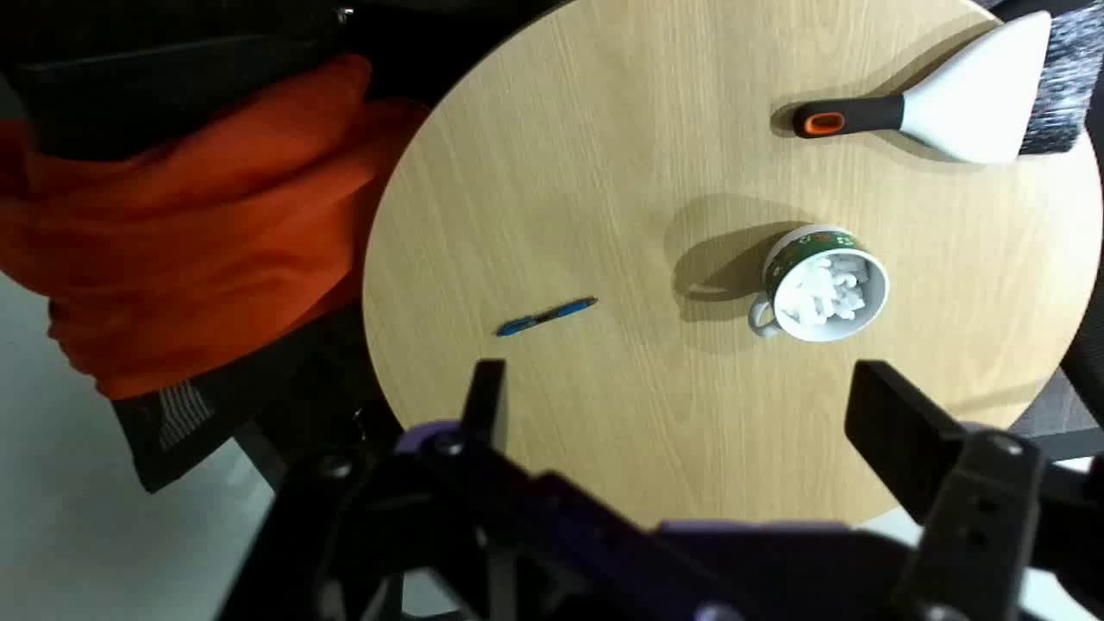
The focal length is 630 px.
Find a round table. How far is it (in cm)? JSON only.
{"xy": [603, 163], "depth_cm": 69.0}
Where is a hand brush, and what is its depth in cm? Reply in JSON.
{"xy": [957, 102], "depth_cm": 61.5}
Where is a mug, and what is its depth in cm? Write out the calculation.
Pixel: (791, 256)
Edges: (814, 342), (827, 226)
Apparent size = √((827 − 814)² + (342 − 226)²) = 117 px
Actual size ≈ 13.3 cm
Distance = focal length × actual size / apparent size = 630 × 13.3 / 117 = 71.6 cm
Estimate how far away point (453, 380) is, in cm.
88.6
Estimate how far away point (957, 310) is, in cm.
79.8
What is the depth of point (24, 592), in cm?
122.6
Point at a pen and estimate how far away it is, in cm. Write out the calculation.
Pixel: (546, 317)
Edges: (495, 333), (598, 300)
Apparent size = √((598 − 495)² + (333 − 300)²) = 108 px
Actual size ≈ 14.2 cm
Distance = focal length × actual size / apparent size = 630 × 14.2 / 108 = 82.8 cm
